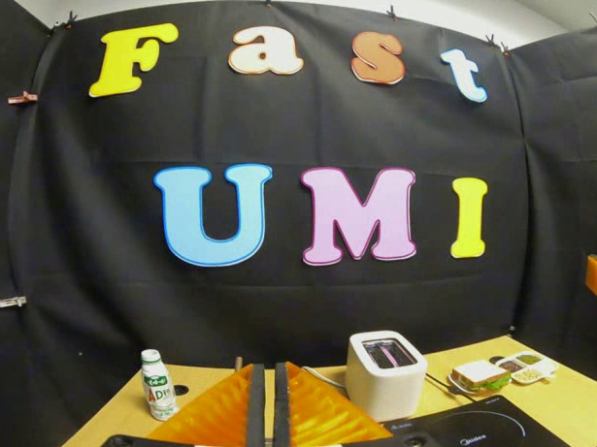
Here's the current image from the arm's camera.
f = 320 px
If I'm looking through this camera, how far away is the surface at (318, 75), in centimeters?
around 89.9 cm
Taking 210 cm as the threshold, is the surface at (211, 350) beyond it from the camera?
no
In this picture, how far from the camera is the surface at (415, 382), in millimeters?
around 487 mm
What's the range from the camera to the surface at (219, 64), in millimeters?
around 838 mm
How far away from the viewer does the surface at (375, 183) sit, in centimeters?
around 93.8 cm
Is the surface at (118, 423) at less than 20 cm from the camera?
no
